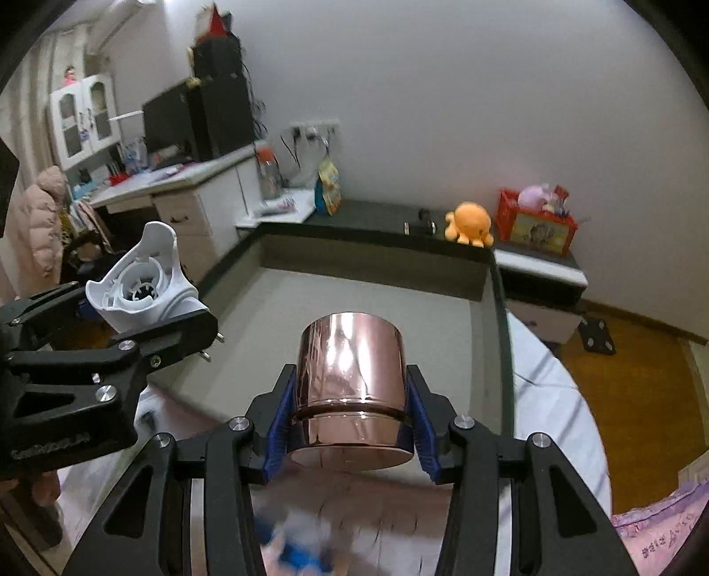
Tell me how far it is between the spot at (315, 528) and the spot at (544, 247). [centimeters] 116.6 centimeters
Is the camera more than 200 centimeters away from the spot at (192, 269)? no
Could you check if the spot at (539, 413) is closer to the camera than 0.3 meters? yes
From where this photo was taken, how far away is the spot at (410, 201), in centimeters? 117.0 centimeters
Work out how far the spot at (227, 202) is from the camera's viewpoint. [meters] 0.991 meters
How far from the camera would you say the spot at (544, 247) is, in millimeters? 881 millimeters
